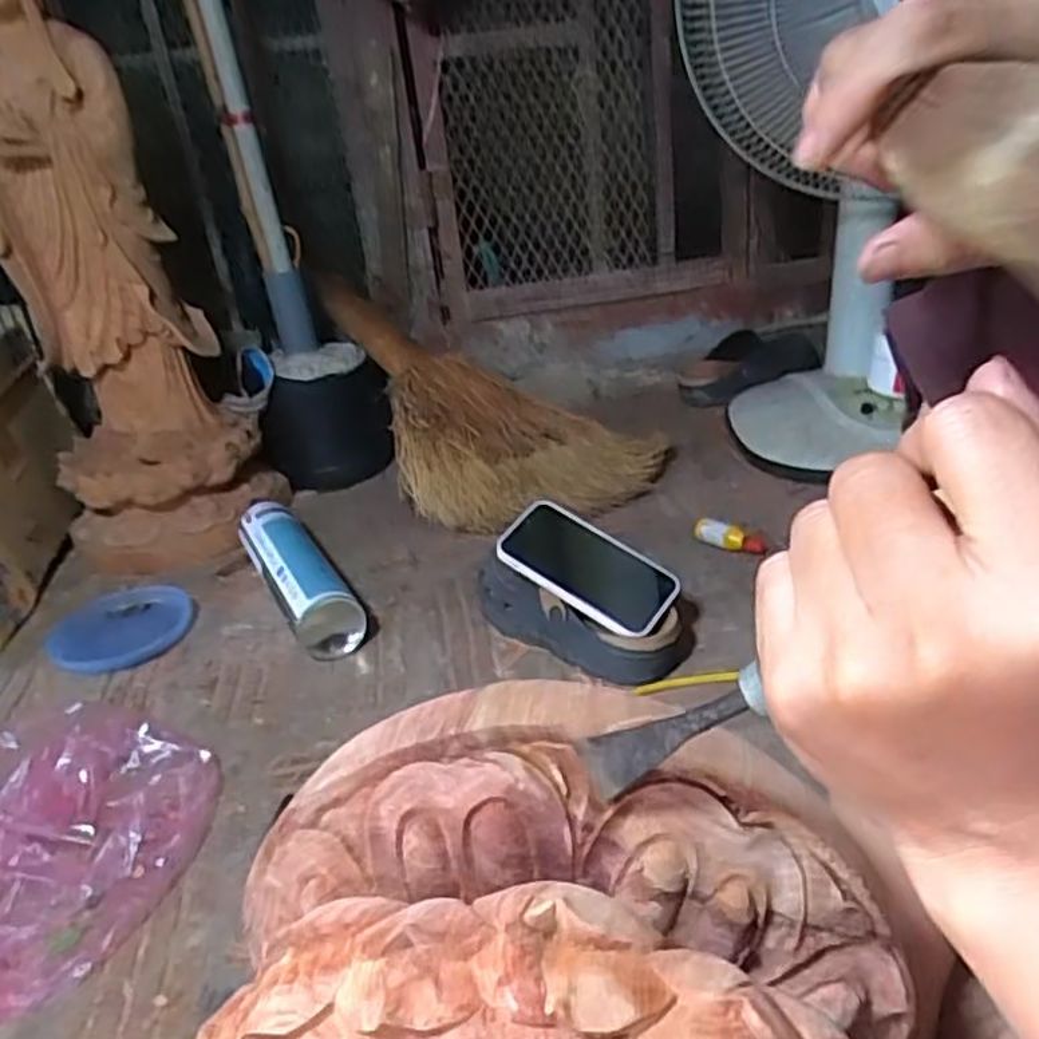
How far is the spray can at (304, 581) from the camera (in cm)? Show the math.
Edge pixels: (258, 501), (349, 656)
Real size parallel to the image plane ~ 18.1 cm
Size in pixels = sqrt((349 - 258)**2 + (656 - 501)**2) = 180 px
Focal length ~ 860 px
Distance = focal length * real size / size in pixels = 860 * 18.1 / 180 = 86.5 cm
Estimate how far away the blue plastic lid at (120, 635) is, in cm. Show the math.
Edge pixels: (49, 657), (194, 602)
Real size parallel to the image plane ~ 15.7 cm
Size in pixels = sqrt((194 - 49)**2 + (657 - 602)**2) = 155 px
Distance = focal length * real size / size in pixels = 860 * 15.7 / 155 = 87.1 cm
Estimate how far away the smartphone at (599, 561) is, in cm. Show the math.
Edge pixels: (512, 523), (664, 617)
Real size parallel to the image plane ~ 15.1 cm
Size in pixels = sqrt((664 - 512)**2 + (617 - 523)**2) = 179 px
Distance = focal length * real size / size in pixels = 860 * 15.1 / 179 = 72.5 cm
